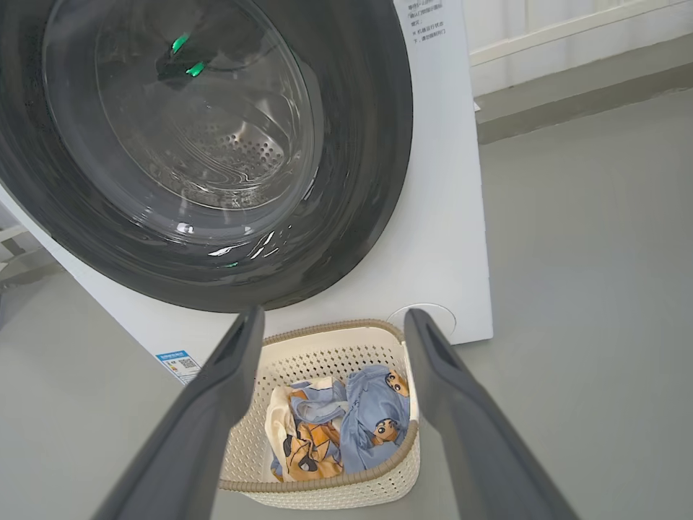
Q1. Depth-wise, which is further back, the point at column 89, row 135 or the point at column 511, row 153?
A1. The point at column 511, row 153.

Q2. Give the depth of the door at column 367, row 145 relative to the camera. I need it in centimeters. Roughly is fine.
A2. 34 cm.

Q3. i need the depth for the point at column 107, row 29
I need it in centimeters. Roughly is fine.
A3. 33 cm.

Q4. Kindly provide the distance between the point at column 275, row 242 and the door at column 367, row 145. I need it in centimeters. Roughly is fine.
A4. 16 cm.

